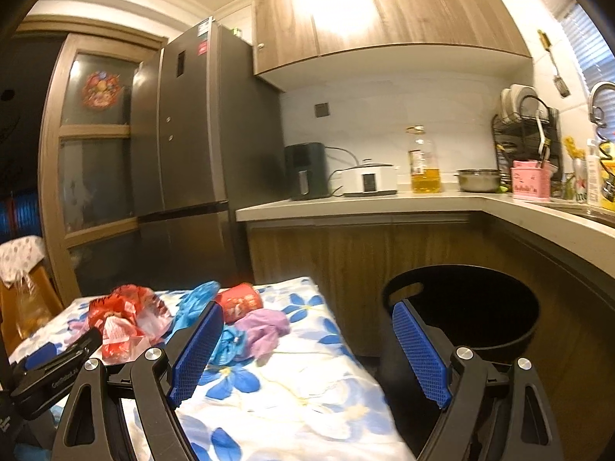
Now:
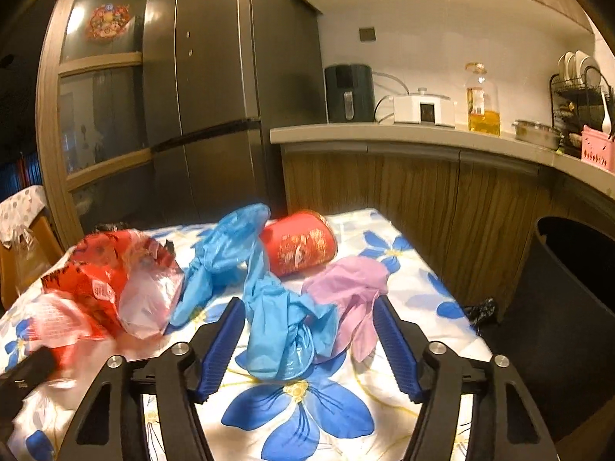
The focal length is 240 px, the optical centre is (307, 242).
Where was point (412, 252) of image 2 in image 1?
[321, 306]
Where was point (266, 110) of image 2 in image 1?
[233, 191]
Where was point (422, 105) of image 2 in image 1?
[365, 176]
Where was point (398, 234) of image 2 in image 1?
[315, 294]
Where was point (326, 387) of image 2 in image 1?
[240, 371]
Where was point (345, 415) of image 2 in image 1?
[247, 383]
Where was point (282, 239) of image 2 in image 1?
[227, 300]
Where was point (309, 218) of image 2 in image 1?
[246, 287]
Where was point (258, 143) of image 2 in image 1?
[227, 222]
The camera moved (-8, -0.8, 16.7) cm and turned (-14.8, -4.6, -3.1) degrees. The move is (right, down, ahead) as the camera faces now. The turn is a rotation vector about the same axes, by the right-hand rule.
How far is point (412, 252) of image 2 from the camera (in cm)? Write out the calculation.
Same point in image 1: (321, 306)
Lens distortion: too large to triangulate
Depth by eye ≈ 29.5 cm
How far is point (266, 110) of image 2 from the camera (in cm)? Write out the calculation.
Same point in image 1: (233, 191)
Lens distortion: too large to triangulate
Depth by eye ≈ 75.5 cm
